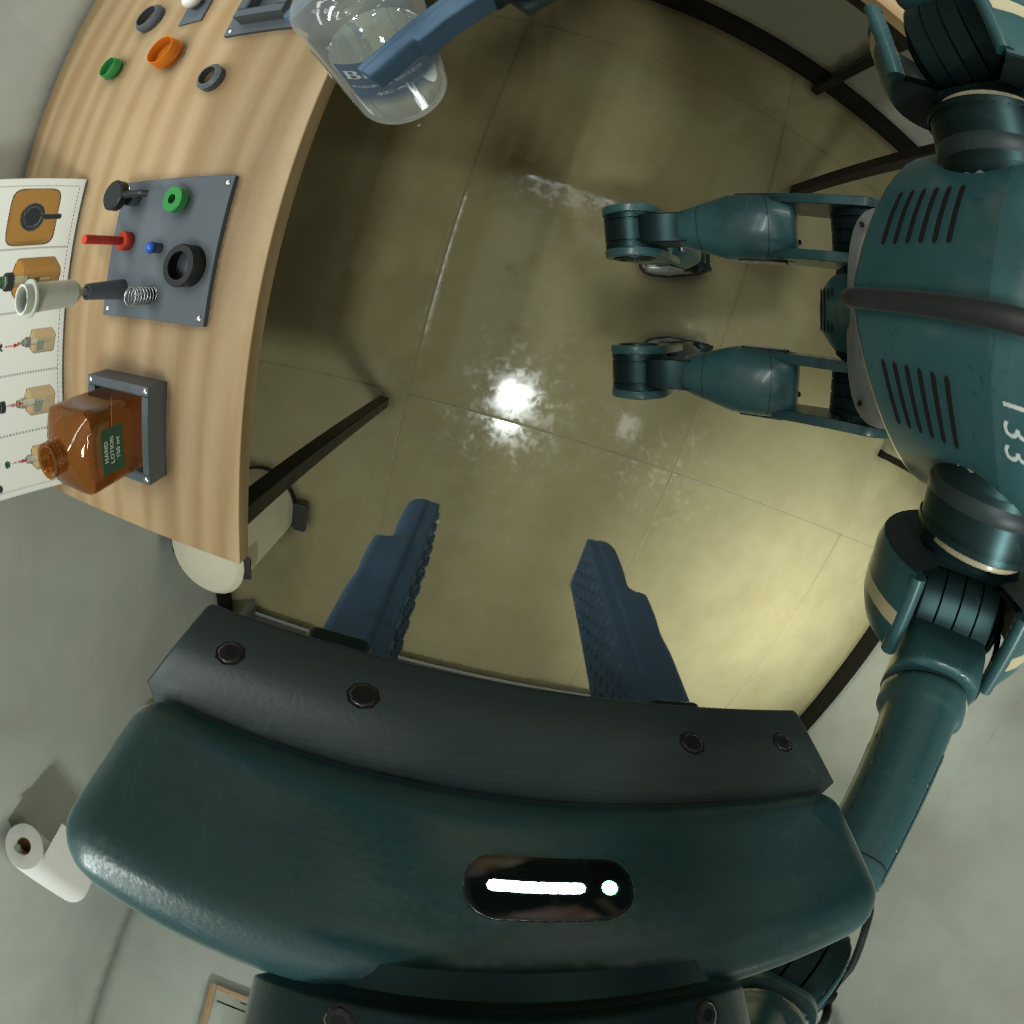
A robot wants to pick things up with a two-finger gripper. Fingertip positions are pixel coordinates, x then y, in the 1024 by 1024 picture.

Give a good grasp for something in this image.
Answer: [[104, 86], [126, 53]]

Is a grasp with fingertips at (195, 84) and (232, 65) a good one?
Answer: Yes

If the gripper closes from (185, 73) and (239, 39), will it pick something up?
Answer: No

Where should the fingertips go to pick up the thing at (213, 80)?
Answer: [[196, 97], [229, 60]]

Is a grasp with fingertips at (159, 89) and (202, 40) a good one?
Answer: No

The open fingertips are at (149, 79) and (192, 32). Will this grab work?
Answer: Yes

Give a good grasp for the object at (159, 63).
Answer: [[151, 76], [190, 44]]

